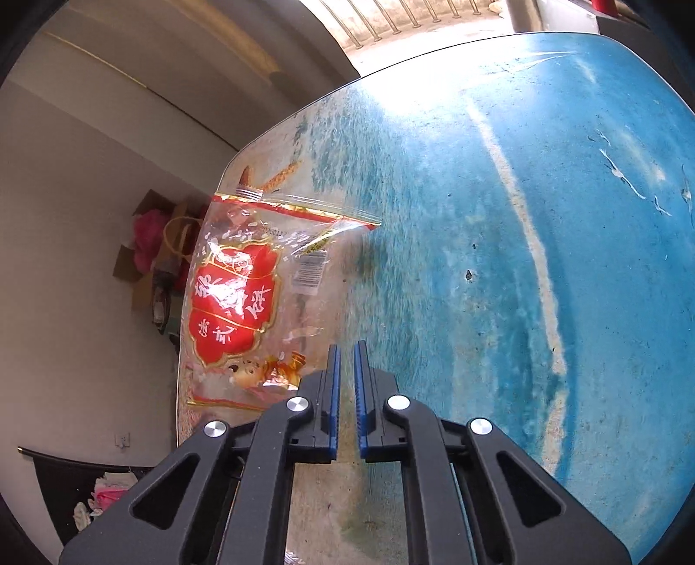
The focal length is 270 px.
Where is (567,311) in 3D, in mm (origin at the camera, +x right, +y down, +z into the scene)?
(101, 10, 89)

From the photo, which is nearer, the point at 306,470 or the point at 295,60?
the point at 306,470

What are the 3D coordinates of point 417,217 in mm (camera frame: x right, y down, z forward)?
(42, -41, 147)

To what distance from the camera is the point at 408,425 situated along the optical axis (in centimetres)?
6.7

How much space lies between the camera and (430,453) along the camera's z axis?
2.19 inches

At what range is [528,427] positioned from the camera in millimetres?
84

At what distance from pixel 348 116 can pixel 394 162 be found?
3.78 inches

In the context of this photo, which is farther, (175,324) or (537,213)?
(175,324)

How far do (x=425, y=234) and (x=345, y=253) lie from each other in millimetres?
52

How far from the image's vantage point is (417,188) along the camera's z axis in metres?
0.15

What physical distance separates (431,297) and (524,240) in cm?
5.6

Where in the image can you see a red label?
(244, 304)

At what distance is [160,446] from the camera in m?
1.02

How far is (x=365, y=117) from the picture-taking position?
0.20m

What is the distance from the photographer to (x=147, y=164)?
69.0cm

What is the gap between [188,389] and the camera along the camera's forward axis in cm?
23.0

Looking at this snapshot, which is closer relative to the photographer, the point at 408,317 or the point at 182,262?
the point at 408,317

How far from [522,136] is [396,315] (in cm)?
13.9
